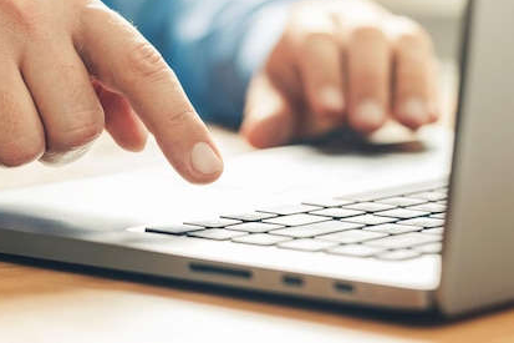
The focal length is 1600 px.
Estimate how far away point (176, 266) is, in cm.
62.9
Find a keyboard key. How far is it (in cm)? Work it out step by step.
Location: (315, 230)
Endpoints: (273, 233), (354, 225)
Size in pixels = √((354 − 273)² + (233 − 225)²) = 81 px
Real size ≈ 3.3 cm
Depth = focal length × real size / size in pixels = 1600 × 3.3 / 81 = 65.2 cm
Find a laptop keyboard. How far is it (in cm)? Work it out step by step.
Location: (335, 225)
Endpoints: (146, 230), (442, 222)
Size in pixels = √((442 − 146)² + (230 − 222)²) = 296 px
Real size ≈ 12.3 cm
Depth = focal length × real size / size in pixels = 1600 × 12.3 / 296 = 66.5 cm
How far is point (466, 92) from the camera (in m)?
0.55
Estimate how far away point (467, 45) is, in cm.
54.8
